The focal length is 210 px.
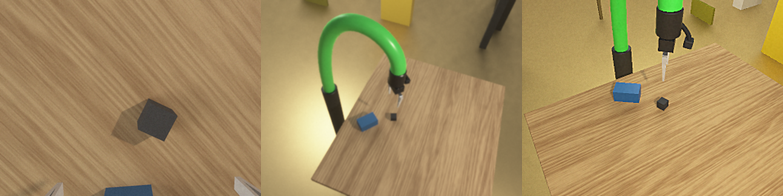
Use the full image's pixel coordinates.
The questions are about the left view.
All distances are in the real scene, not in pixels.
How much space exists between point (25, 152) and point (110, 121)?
0.357 feet

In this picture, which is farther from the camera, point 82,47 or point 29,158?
point 29,158

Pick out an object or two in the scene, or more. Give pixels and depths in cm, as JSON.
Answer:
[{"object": "block", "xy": [156, 120], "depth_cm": 21.5}]

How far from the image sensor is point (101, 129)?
24.8 cm

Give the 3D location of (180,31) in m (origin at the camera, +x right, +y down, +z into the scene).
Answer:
(0.054, -0.072, 0.228)

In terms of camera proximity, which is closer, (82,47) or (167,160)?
(82,47)

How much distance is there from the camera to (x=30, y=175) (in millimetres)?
259

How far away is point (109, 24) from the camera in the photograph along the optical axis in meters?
0.23

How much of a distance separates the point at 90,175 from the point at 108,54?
14.7 centimetres

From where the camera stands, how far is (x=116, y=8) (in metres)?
0.22

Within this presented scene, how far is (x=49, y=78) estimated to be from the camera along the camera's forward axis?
23.8 cm

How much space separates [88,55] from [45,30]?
52mm

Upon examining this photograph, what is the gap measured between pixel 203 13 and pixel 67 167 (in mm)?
234

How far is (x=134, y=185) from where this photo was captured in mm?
260

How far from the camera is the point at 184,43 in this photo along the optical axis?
231 millimetres

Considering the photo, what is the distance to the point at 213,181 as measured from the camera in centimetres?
26.0

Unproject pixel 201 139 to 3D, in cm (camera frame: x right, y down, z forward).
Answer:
(8.3, 4.9, 25.0)
